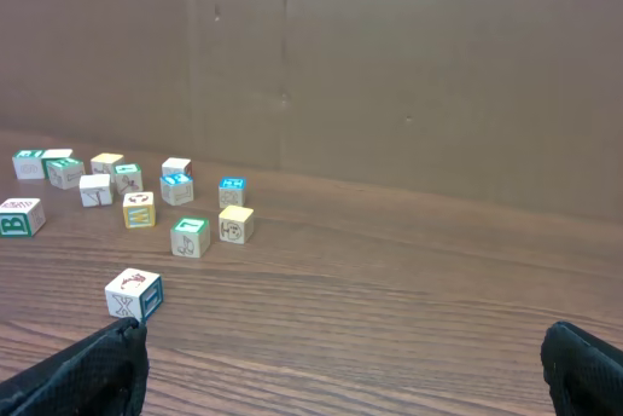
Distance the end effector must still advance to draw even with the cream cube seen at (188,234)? Approx. 0.276 m.
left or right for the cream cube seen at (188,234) Going by the photo, left.
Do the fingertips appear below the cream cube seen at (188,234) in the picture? Yes.
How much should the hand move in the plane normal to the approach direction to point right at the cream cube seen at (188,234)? Move 0.174 m left and 0.130 m down.
